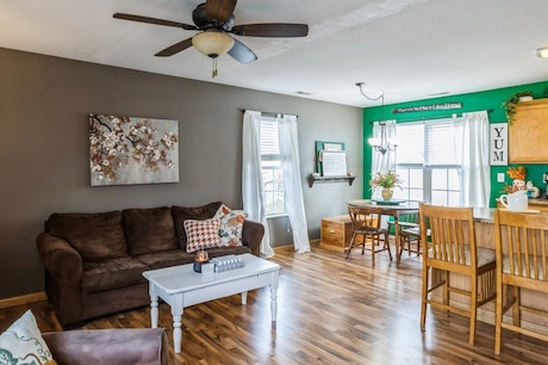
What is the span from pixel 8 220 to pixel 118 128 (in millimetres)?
1438

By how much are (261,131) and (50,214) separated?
3.12 m

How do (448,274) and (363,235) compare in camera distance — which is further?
(363,235)

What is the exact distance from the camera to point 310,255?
19.1 ft

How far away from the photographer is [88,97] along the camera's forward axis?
411 centimetres

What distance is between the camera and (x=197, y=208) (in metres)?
4.84

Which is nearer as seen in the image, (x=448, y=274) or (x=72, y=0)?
(x=72, y=0)

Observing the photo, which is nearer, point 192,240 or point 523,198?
point 523,198

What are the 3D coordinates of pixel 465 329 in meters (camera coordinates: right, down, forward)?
(1.59, 1.23, 3.29)

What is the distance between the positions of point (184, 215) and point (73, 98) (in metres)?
1.78

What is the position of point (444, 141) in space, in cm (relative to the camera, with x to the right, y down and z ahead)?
(279, -68, 640)

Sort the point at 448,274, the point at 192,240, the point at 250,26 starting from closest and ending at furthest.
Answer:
the point at 250,26
the point at 448,274
the point at 192,240

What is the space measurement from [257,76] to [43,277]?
338 centimetres

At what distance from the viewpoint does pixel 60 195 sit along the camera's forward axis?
3956mm

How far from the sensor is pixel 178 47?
2918mm

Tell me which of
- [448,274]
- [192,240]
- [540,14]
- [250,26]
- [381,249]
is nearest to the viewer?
[250,26]

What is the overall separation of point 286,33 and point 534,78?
13.4ft

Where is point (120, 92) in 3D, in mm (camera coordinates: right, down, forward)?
(-1784, -1046, 4341)

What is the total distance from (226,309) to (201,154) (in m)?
2.21

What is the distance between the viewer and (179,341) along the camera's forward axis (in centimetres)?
279

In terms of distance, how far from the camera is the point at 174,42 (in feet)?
11.5

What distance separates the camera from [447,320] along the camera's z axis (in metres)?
3.47

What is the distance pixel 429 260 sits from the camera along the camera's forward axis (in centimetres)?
328
